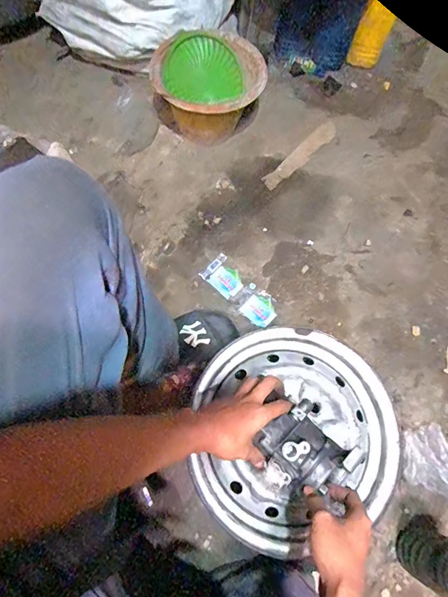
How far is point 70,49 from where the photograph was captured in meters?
0.976

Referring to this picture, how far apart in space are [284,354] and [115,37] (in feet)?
2.725

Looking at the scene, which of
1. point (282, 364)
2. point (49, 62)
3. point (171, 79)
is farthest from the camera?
point (49, 62)

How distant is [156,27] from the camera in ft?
2.895

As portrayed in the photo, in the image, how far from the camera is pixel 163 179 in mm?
928

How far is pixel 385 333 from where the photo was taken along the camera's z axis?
831 millimetres

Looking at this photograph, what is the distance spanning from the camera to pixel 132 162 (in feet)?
3.054

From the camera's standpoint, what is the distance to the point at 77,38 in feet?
3.100

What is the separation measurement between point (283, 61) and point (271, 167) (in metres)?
0.362

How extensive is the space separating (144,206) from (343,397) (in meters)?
0.603

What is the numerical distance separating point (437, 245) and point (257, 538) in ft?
2.420

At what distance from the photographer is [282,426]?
0.542 meters

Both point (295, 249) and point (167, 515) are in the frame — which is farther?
point (295, 249)

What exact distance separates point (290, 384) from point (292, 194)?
490 mm

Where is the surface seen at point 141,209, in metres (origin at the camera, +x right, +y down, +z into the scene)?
(-0.193, -0.208, 0.894)

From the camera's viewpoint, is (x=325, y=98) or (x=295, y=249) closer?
(x=295, y=249)

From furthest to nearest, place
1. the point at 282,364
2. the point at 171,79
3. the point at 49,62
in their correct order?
the point at 49,62 → the point at 171,79 → the point at 282,364

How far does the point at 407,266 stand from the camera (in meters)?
0.875

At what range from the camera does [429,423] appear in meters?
0.775

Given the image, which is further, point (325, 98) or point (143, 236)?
point (325, 98)

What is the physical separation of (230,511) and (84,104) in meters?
1.027

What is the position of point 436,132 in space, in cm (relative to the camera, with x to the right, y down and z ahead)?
(56.7, -44.5, 101.7)

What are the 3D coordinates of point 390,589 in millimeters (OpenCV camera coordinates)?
(303, 530, 694)
